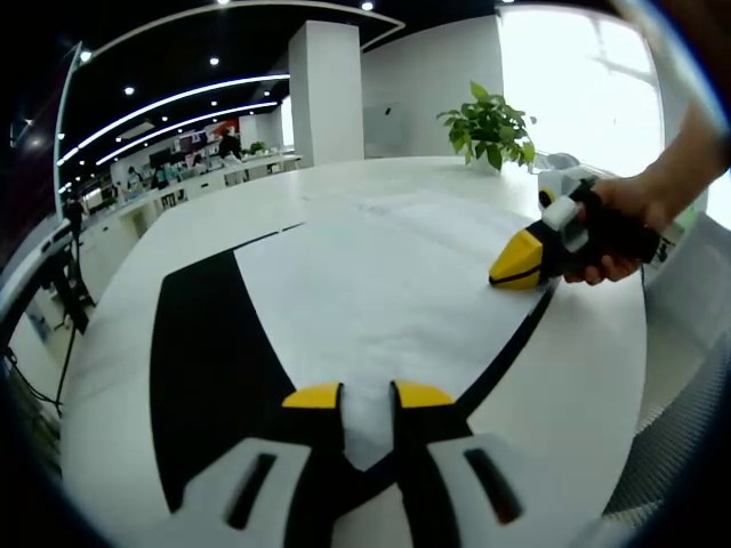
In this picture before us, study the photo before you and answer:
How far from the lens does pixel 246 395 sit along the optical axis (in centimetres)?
11.7

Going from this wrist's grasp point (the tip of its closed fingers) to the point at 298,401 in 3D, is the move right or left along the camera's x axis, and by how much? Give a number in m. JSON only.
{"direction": "left", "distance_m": 0.033}

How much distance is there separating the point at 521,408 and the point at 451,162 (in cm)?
116.2

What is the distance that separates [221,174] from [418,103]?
254.3 cm

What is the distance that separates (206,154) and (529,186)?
15.709 ft

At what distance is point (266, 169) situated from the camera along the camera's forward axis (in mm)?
4137

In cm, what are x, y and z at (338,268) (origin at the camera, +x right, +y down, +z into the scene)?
(-2.8, -0.4, 22.7)

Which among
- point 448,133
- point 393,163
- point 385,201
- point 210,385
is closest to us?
point 210,385

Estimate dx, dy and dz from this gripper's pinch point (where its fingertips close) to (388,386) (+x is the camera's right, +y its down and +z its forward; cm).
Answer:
(0.8, 0.4, 0.6)

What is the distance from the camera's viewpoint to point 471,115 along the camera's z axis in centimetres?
71.7

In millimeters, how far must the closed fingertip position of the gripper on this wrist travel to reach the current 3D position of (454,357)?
53

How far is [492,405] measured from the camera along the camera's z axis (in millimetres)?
105

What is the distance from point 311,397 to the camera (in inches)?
3.63

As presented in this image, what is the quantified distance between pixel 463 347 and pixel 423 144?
322.1 cm

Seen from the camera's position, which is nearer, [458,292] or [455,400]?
[455,400]

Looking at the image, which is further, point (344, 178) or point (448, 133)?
point (448, 133)

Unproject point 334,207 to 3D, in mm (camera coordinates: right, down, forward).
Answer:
(-59, -117, 410)

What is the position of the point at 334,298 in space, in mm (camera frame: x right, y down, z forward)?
(-27, 20, 191)

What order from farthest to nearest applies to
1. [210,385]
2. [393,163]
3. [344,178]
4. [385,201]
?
[393,163]
[344,178]
[385,201]
[210,385]

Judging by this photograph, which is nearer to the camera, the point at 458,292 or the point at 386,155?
the point at 458,292

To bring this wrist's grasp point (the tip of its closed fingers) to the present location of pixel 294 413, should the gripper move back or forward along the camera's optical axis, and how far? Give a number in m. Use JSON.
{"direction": "back", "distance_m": 0.037}

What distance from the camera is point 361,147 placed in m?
2.88

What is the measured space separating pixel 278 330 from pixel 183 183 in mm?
2911

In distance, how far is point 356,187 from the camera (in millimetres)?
540

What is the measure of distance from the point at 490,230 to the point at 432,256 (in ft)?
0.38

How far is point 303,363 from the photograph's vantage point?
0.453 ft

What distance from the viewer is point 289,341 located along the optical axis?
15.4cm
